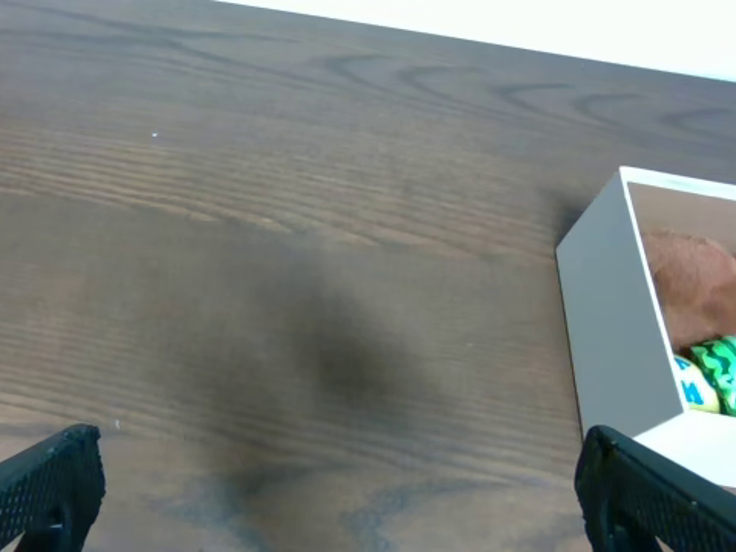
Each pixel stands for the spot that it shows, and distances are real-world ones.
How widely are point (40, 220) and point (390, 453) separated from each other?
1.068ft

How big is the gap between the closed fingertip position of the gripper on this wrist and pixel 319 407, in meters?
0.250

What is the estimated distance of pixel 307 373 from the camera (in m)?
0.349

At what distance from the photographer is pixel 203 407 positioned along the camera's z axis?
32.3cm

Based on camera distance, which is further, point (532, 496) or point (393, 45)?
point (393, 45)

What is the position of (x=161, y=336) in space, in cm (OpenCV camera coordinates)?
(-14.7, 4.3, 34.5)

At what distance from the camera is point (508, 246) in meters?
0.446

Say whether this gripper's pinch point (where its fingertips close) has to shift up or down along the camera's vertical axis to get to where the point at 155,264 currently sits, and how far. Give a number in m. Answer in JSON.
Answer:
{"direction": "up", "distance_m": 0.043}

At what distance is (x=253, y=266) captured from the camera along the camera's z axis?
15.40 inches

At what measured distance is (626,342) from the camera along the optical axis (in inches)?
12.81

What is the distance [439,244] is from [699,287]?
0.186 meters

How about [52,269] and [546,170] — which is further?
[546,170]

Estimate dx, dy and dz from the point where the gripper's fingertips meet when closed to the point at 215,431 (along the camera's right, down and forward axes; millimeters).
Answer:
(-92, 67, 221)

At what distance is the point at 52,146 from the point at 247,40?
0.808ft

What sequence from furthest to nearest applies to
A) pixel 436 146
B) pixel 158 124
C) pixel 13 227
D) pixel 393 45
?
pixel 393 45, pixel 436 146, pixel 158 124, pixel 13 227

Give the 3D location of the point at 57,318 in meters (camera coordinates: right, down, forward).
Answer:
(-0.222, 0.030, 0.339)

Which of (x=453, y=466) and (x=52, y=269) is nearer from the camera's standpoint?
(x=453, y=466)

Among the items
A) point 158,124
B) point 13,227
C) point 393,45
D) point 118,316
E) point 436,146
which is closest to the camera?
point 118,316

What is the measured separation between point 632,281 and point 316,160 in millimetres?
281

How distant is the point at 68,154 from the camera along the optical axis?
0.423 m

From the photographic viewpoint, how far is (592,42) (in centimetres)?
61.9

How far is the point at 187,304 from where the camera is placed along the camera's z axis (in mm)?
362

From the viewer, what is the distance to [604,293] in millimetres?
358

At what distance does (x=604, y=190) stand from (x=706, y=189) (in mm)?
71

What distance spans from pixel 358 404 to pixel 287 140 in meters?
0.265

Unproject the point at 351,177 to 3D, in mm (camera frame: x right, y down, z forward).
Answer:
(-16, -92, 462)

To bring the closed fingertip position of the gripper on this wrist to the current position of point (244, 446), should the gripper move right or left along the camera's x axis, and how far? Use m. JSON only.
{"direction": "left", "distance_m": 0.072}
